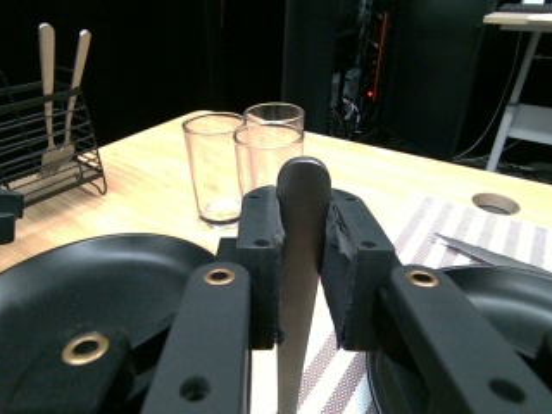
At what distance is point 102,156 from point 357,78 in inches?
64.71

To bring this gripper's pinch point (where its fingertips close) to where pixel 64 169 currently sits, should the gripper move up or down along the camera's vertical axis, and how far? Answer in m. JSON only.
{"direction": "up", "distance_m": 0.056}

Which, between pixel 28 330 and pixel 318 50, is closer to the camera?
pixel 28 330

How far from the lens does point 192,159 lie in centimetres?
36.7

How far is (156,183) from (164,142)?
147 mm

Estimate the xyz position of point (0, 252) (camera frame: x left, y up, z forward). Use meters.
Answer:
(0.278, -0.046, 0.370)

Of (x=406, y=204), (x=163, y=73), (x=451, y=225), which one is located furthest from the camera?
(x=163, y=73)

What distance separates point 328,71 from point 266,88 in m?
0.27

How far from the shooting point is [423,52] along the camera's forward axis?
1706 millimetres

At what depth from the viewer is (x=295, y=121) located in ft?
1.21

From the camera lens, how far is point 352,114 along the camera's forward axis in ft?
6.31

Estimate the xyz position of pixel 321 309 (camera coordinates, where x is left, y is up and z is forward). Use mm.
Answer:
(-37, -83, 302)

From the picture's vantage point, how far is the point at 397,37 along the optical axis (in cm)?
186.7

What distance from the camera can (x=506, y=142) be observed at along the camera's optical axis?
187.2cm

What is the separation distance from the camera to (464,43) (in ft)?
4.79

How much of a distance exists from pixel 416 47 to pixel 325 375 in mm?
1838

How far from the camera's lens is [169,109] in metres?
1.50

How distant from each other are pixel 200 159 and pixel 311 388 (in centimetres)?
22.2

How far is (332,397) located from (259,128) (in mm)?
238

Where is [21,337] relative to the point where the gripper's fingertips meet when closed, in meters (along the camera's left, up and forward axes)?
(0.187, -0.086, 0.148)

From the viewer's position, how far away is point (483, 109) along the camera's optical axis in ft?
5.93

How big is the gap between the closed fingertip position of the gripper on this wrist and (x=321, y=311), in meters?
0.21

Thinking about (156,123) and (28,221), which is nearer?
(28,221)

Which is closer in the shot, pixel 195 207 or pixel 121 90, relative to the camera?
pixel 195 207

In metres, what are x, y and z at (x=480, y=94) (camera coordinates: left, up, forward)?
(-0.964, 0.534, 1.778)

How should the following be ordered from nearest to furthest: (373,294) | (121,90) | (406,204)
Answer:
(373,294) < (406,204) < (121,90)

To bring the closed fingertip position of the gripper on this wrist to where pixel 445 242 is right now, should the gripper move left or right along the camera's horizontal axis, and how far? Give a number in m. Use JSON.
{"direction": "right", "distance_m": 0.163}
